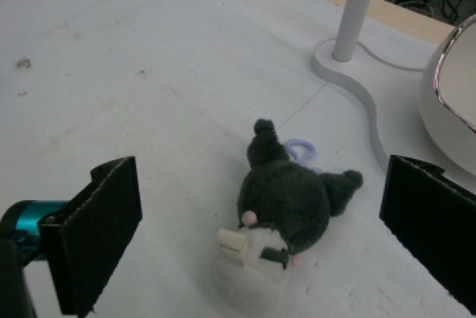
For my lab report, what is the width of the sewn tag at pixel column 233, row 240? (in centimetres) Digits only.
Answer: 1.6
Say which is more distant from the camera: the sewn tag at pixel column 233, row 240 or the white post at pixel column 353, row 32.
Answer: white post
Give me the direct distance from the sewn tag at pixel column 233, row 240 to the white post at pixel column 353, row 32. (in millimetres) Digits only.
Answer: 236
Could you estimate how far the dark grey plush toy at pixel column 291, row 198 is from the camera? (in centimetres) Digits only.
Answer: 17.5
